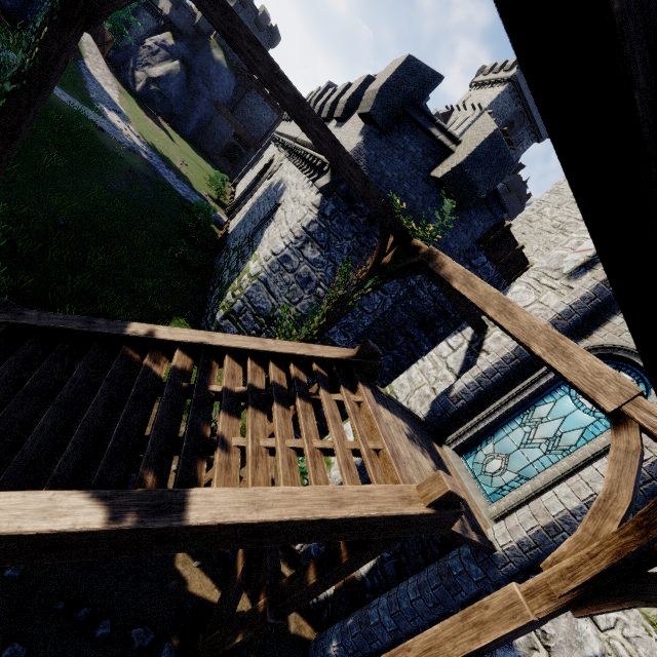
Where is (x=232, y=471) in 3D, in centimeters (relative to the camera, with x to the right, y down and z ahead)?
(-115, 171, 393)

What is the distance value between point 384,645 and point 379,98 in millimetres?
13287

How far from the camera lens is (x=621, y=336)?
641 cm

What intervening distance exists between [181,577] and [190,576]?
21 centimetres

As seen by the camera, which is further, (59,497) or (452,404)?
(452,404)

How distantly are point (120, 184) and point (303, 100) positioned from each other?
15.7m

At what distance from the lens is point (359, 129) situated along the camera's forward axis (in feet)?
36.8

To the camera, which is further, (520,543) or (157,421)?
(520,543)

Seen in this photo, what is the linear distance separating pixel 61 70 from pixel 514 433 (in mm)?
10011

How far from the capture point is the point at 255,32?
1647 inches

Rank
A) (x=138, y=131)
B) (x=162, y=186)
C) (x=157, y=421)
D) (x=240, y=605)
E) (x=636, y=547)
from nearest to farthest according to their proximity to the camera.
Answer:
(x=636, y=547), (x=157, y=421), (x=240, y=605), (x=162, y=186), (x=138, y=131)

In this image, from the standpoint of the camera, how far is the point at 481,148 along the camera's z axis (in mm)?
8820

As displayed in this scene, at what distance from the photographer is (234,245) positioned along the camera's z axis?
1825 centimetres

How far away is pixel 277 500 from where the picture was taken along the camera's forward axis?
3.51 meters

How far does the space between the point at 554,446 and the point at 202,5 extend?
9.26 metres

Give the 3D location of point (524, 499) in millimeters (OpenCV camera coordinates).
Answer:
(3567, 3118, 5992)

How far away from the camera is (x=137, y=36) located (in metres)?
42.6

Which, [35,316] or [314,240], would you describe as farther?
[314,240]

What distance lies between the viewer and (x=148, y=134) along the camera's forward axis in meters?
28.8

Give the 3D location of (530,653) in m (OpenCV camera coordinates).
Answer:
(3.07, 4.94, 5.00)

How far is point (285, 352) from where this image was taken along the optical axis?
595 centimetres

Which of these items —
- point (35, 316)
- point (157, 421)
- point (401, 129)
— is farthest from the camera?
point (401, 129)

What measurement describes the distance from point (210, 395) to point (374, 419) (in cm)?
257
